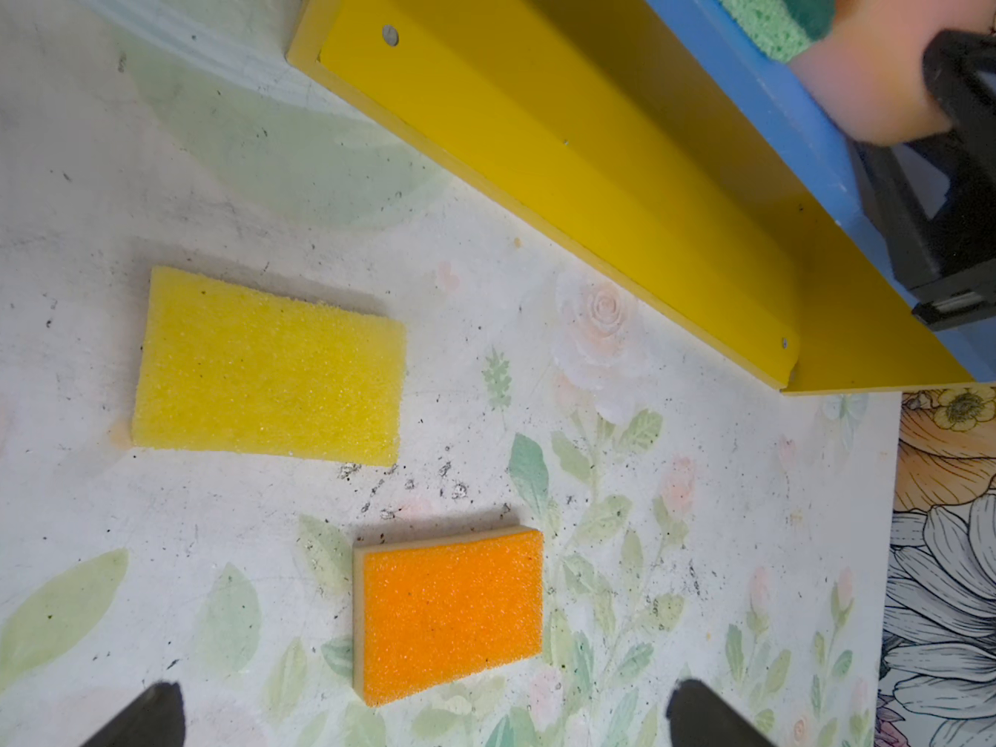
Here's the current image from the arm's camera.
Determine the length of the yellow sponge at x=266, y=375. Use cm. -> 11.4cm
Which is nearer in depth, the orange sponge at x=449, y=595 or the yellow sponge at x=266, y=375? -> the yellow sponge
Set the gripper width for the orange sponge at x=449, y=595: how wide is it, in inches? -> 2.8in
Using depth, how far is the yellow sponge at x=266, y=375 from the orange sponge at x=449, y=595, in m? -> 0.142m
